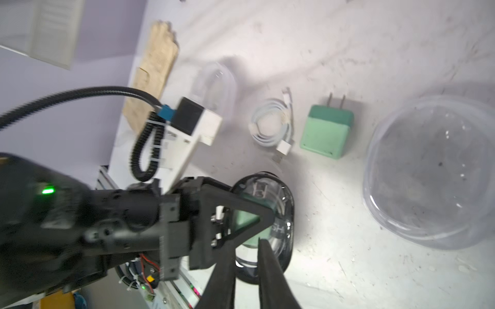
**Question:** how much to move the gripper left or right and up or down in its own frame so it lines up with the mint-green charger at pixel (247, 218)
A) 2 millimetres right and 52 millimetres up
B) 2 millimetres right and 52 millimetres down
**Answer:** B) 2 millimetres right and 52 millimetres down

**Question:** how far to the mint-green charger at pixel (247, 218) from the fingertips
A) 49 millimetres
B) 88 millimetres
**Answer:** B) 88 millimetres

